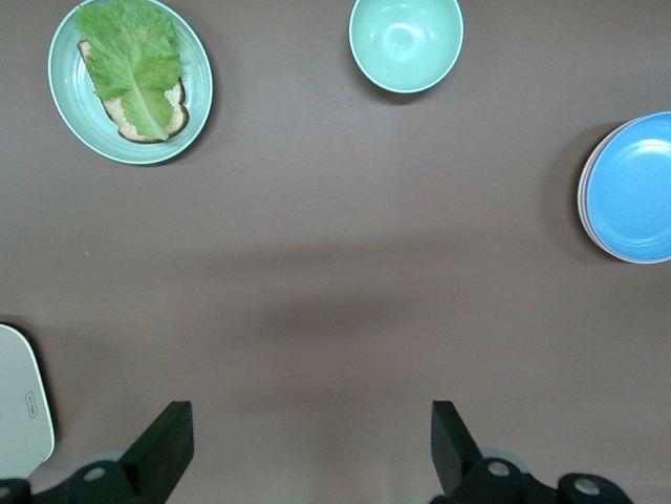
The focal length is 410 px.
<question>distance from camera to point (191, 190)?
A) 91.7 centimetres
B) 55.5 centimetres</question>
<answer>B</answer>
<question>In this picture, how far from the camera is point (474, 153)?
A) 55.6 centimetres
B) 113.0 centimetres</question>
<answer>A</answer>
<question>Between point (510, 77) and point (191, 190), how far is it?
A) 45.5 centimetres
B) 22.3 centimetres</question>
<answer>A</answer>
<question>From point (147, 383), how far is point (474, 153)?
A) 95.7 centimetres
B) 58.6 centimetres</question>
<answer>B</answer>
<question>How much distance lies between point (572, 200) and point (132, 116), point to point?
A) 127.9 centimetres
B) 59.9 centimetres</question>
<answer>B</answer>
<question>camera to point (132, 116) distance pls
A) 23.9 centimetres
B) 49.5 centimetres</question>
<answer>B</answer>
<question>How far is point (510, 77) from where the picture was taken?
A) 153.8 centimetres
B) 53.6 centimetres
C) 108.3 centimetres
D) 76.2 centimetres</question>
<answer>B</answer>
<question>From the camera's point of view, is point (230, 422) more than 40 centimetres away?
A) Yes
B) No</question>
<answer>A</answer>
